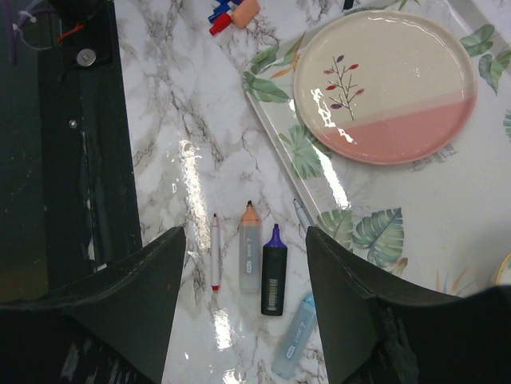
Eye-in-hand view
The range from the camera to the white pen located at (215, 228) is 368 millimetres.
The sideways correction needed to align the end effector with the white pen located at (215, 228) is 42 millimetres left.
